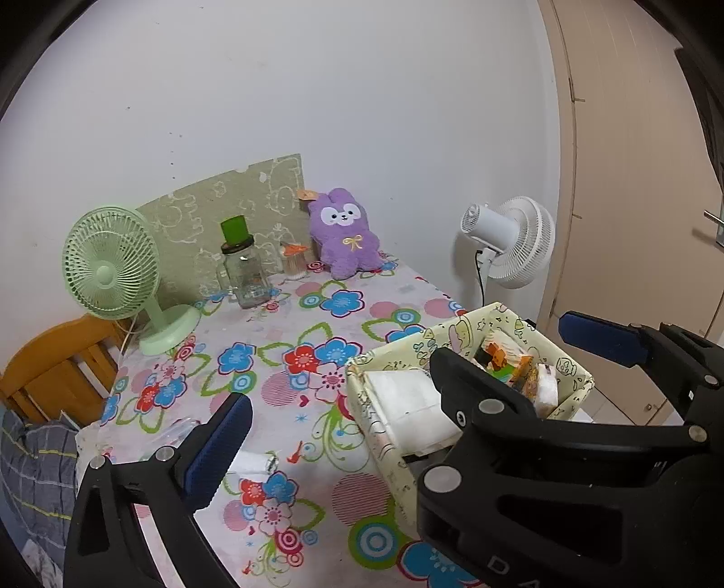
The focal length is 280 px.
If something struck the green lid on its right as seen in the photo, would the green lid move toward the edge or the middle of the frame? The edge.
Taking max over x of the image's centre point and the green lid, which would be picked, the centre or the object? The centre.
